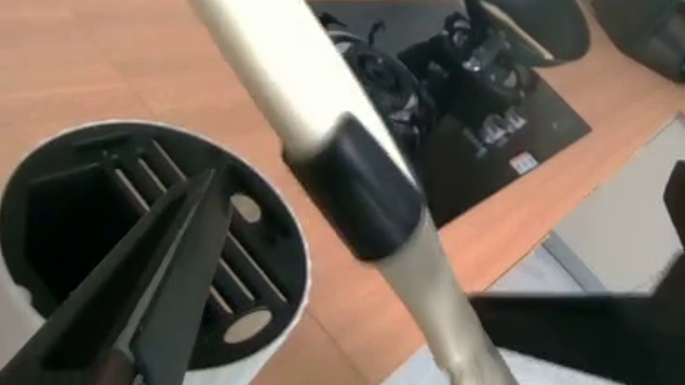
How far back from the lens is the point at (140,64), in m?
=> 0.668 meters.
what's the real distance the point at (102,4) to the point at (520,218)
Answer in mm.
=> I get 585 millimeters.
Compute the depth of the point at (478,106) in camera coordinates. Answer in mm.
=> Its depth is about 977 millimeters.
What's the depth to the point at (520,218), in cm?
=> About 81.9 centimeters.
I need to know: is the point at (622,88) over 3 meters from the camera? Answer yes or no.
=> no
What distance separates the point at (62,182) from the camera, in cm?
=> 27.4 centimeters, roughly.
